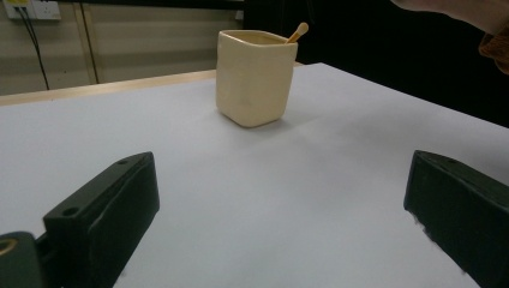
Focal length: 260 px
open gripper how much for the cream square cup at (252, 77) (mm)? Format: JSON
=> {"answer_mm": 98}
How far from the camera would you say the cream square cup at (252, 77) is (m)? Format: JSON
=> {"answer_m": 0.307}
